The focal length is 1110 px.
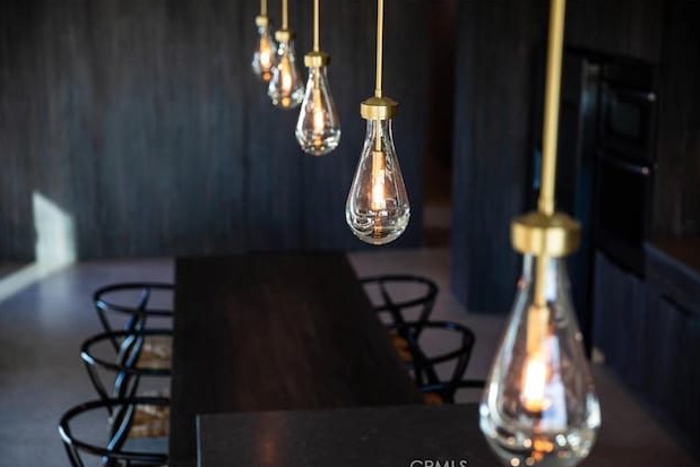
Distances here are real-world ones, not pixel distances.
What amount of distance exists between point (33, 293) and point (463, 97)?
3.23m

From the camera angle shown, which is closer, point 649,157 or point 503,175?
point 649,157

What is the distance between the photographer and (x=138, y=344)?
516 cm

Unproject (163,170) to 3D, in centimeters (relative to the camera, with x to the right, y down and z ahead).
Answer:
(-141, -48, 838)

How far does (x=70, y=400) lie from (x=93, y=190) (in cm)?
273

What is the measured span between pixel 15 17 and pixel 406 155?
307cm

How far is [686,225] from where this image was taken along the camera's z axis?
5843mm

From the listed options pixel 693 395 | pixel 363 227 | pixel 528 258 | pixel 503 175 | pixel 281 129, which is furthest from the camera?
pixel 281 129

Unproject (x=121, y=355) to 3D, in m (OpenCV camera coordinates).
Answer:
(-1.05, 0.56, 5.07)

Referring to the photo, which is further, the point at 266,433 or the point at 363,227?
the point at 266,433

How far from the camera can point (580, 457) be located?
1235 mm

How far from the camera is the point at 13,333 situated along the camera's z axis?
691 centimetres

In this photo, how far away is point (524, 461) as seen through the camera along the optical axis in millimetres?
1255

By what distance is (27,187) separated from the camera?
8.21 meters

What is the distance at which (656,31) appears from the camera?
250 inches

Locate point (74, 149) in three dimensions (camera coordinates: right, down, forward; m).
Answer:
(-2.05, -0.62, 8.22)

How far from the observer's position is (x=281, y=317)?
15.2 feet

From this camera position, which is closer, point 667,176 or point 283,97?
point 283,97

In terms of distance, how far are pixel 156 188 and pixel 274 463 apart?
18.8 ft

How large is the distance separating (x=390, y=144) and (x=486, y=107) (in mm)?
5052

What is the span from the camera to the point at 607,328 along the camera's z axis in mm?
6115

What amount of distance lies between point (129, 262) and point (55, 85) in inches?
56.0

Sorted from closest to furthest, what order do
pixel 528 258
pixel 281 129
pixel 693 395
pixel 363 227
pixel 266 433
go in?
1. pixel 528 258
2. pixel 363 227
3. pixel 266 433
4. pixel 693 395
5. pixel 281 129
